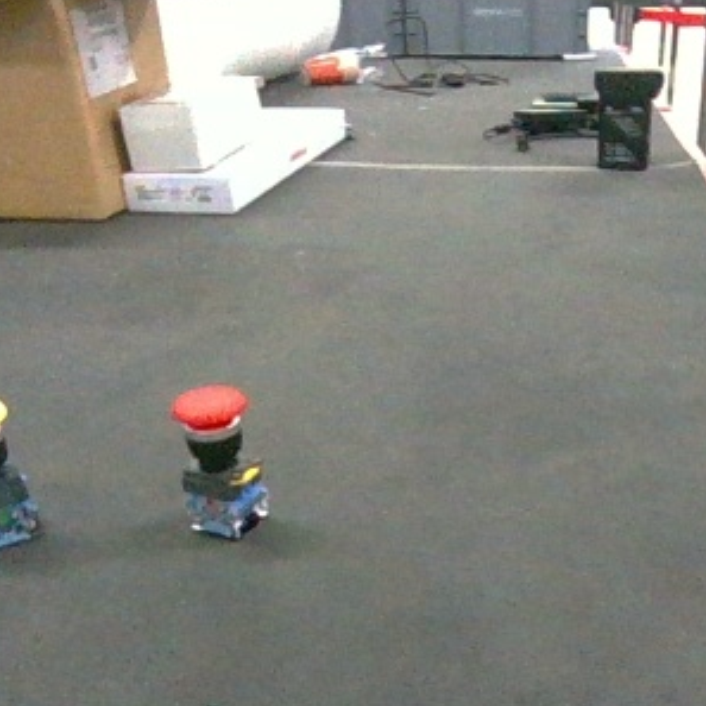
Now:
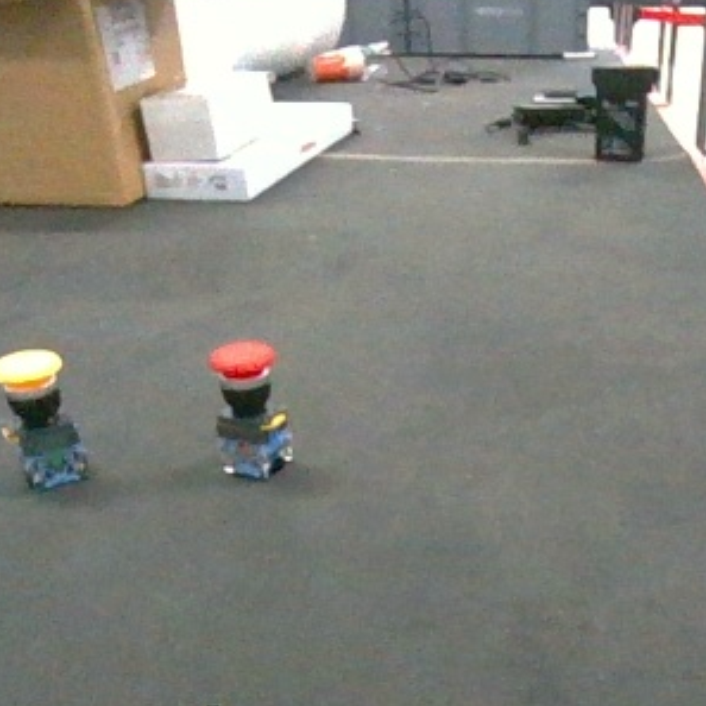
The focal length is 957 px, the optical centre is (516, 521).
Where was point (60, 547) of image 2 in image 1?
[1, 624]
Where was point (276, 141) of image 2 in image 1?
[265, 149]
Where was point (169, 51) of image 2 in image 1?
[151, 55]
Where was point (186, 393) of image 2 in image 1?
[155, 434]
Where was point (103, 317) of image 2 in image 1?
[71, 344]
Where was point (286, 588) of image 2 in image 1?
[255, 675]
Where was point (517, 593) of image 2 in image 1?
[518, 681]
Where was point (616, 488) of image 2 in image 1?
[628, 548]
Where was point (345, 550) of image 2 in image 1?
[324, 627]
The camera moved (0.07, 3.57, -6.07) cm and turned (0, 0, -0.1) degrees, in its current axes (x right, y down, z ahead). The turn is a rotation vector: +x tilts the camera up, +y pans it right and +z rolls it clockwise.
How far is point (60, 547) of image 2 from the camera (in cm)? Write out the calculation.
In image 1: (1, 624)
Lens distortion: small
Without the rotation = (1, 624) rotated by (0, 0, 0.1) degrees = (1, 623)
Disparity in y = 623 − 547 = 76 px
Pixels from centre = 623 − 521 = 102 px
Depth = (focal length × move down − pixels from centre × move ahead) ÷ disparity = (957 × 3.57 − 102 × (-6.07)) ÷ 76 = (3416.49 − (-619.14)) ÷ 76 = 4035.63 ÷ 76 = 53.1 cm
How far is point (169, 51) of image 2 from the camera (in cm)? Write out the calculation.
In image 1: (151, 55)
Lens distortion: small
Without the rotation = (151, 55) rotated by (0, 0, 0.1) degrees = (152, 54)
Disparity in x = 152 − 169 = -17 px
Pixels from centre = 152 − 516 = -364 px
Depth = (focal length × move right − pixels from centre × move ahead) ÷ disparity = (957 × 0.07 − (-364) × (-6.07)) ÷ (-17) = (66.99 − 2209.48) ÷ (-17) = -2142.49 ÷ (-17) = 126.0 cm
